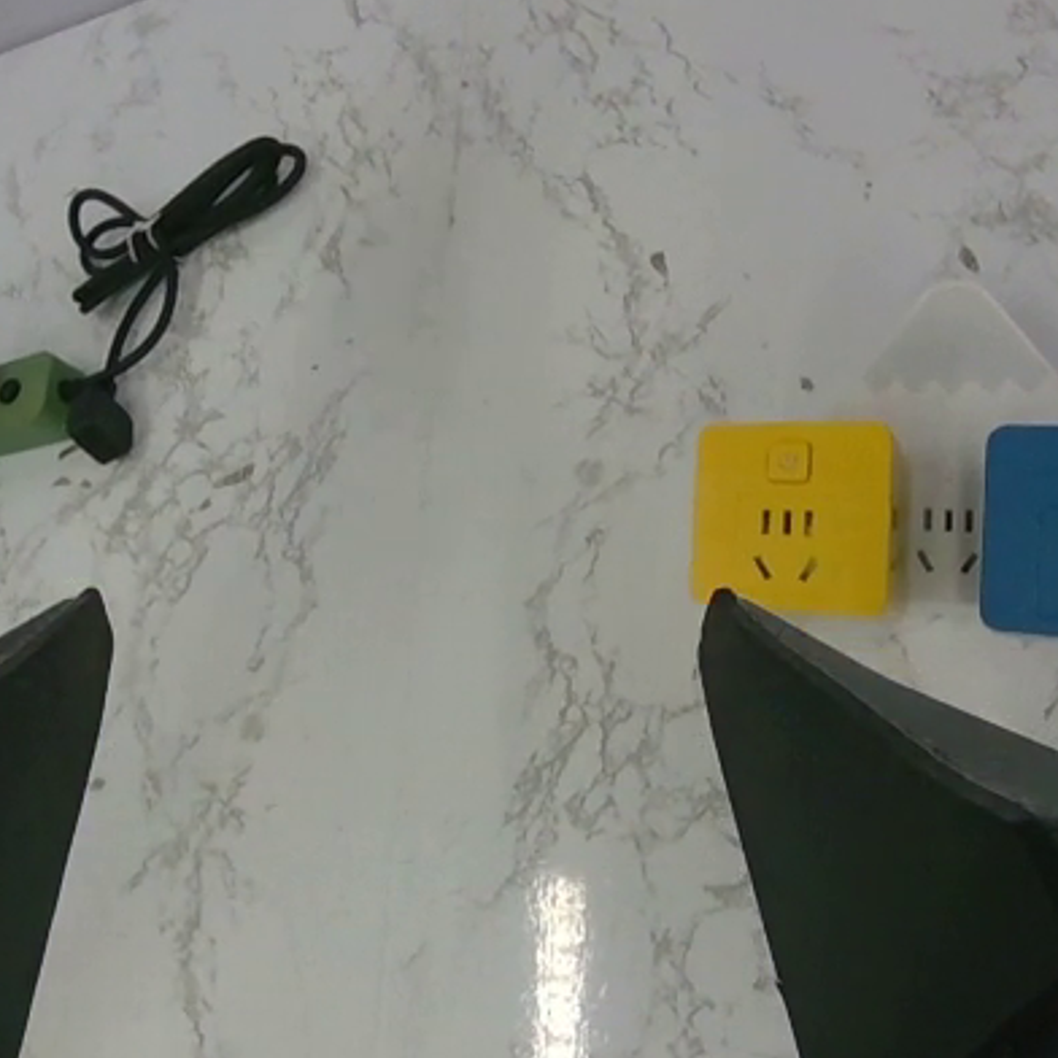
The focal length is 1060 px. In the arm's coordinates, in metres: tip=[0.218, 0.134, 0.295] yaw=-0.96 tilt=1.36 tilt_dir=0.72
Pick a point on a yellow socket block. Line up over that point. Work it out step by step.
Yellow socket block: at (792, 495)
Where the gripper would land: (772, 854)
Offset right in the image ≈ 0.038 m
Offset up in the image ≈ 0.092 m
Image right, in the arm's axes = (cos(yaw), sin(yaw)) = (cos(-0.96), sin(-0.96)) = (0.574, -0.819)
Image up, in the arm's axes = (-sin(yaw), cos(yaw)) = (0.819, 0.574)
Move = offset right × image right + offset up × image up = 0.038 × (0.574, -0.819) + 0.092 × (0.819, 0.574) = (0.097, 0.022) m
New position = tip + move = (0.218, 0.134) + (0.097, 0.022) = (0.315, 0.156) m
Distance to move = √(0.097² + 0.022²) = 0.099 m
Lined up already (within 0.02 m)? 0.099 ≥ 0.02, so no
